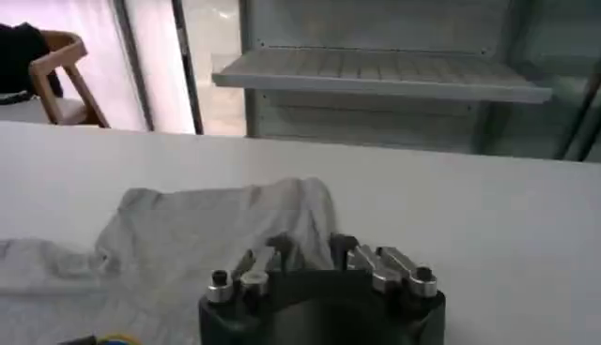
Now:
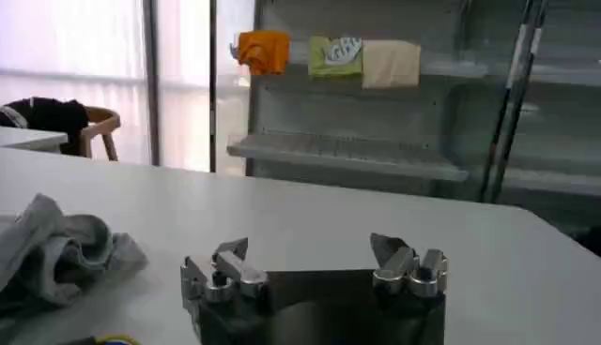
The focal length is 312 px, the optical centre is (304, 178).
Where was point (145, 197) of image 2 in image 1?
[3, 214]
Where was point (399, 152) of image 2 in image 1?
[448, 64]
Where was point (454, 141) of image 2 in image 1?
[524, 42]
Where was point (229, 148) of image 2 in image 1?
[217, 77]
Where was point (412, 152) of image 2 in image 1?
[465, 63]
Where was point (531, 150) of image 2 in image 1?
out of view
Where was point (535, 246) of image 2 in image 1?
out of view
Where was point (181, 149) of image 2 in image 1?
[169, 78]
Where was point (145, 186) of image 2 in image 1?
[25, 179]
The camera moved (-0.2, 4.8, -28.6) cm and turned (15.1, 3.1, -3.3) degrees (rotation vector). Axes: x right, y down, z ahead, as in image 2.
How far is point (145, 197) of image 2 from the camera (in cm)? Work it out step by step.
Match in image 1: (3, 214)
Lens distortion: small
With the camera's turn undone = (3, 214) rotated by (-15.1, -3.1, 3.3) degrees = (-57, 286)
Shift in x = -57 - 145 = -202 px
Pixels from centre = -57 - 304 = -361 px
Depth = (focal length × move right - pixels from centre × move ahead) / shift = (312 × (-0.2) - (-361) × (-28.6)) / (-202) = (-62.4 - 10324.6) / (-202) = -10387 / (-202) = 51.4 cm
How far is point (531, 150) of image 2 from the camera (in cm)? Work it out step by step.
Match in image 1: out of view, so can't triangulate
Depth ≈ 141.3 cm
